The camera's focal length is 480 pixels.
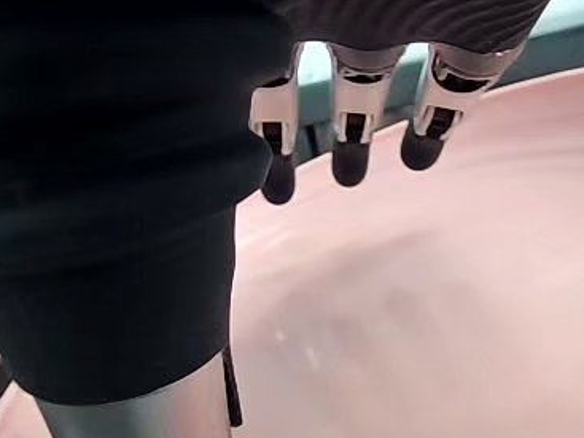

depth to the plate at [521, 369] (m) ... 0.12
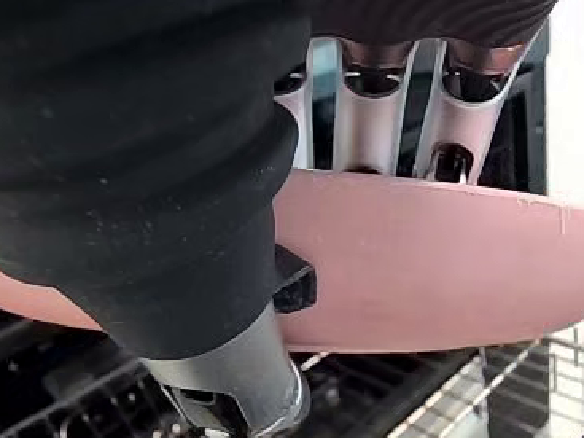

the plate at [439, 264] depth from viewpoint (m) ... 0.11
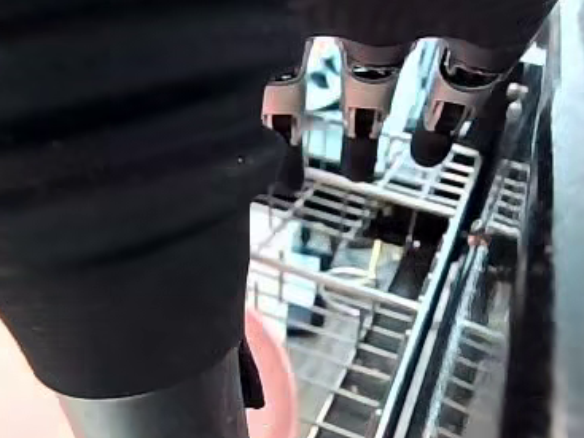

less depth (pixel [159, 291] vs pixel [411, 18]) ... pixel [159, 291]
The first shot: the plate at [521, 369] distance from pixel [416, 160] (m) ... 0.07
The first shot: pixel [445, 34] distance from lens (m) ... 0.10
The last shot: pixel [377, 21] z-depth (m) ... 0.08
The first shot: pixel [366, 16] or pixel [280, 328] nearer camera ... pixel [366, 16]
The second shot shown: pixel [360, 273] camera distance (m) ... 0.11
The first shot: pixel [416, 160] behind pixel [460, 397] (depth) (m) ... 0.03
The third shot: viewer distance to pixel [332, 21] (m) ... 0.08
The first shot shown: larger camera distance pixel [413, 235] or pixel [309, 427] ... pixel [413, 235]
